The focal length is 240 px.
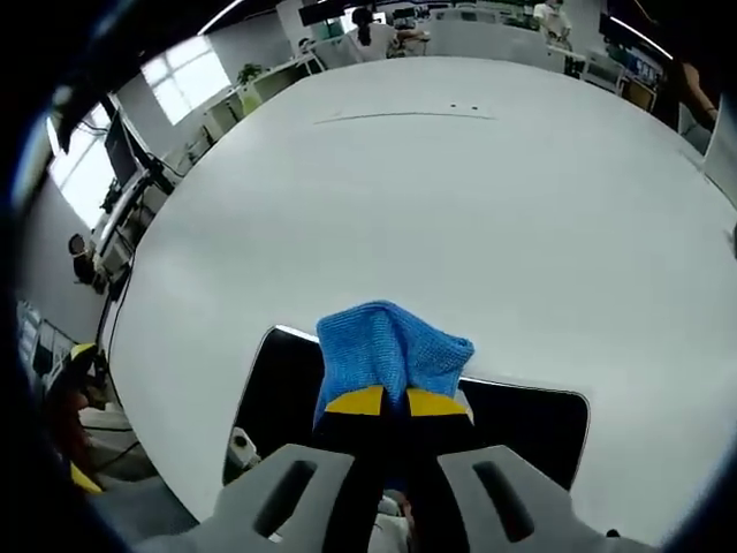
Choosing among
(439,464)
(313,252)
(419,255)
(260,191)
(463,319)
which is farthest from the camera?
(260,191)

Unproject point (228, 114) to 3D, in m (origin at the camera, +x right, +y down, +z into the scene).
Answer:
(-2.995, -3.261, 3.196)

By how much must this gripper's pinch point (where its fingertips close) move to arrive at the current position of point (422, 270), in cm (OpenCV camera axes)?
(1.8, -6.3, 4.4)

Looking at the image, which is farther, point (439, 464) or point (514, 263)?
point (514, 263)

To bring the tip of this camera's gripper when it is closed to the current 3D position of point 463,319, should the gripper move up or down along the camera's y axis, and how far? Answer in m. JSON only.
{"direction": "up", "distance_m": 0.030}

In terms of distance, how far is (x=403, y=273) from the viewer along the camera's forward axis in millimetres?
173

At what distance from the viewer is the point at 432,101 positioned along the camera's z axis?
0.311 meters

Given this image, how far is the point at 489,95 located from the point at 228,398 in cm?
56.4

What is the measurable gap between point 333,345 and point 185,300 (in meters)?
0.219

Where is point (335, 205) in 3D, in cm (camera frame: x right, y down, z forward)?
(-4.4, -7.2, 22.2)

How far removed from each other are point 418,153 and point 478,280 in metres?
0.164

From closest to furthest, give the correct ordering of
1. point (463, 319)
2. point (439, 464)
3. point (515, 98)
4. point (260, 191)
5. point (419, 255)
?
point (439, 464)
point (463, 319)
point (419, 255)
point (260, 191)
point (515, 98)

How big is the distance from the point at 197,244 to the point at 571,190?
1.475 feet

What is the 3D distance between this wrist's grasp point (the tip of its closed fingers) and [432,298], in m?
0.059

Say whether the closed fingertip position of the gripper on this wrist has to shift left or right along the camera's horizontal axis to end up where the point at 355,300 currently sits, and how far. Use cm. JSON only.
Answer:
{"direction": "left", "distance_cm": 3.0}

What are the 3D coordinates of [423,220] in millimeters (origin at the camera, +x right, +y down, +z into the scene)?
(34, -50, 193)

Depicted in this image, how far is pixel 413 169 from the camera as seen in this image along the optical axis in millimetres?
227

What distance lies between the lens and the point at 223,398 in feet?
0.493

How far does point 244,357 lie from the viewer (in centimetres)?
16.4

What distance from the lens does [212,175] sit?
350mm

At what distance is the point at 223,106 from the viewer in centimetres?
303.6

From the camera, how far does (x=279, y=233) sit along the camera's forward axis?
22.0 cm

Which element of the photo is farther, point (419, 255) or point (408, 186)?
point (408, 186)

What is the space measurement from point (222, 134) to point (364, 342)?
522.2 centimetres

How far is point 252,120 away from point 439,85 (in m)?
0.502

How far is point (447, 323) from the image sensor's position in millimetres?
150

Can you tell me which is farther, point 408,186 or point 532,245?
point 408,186
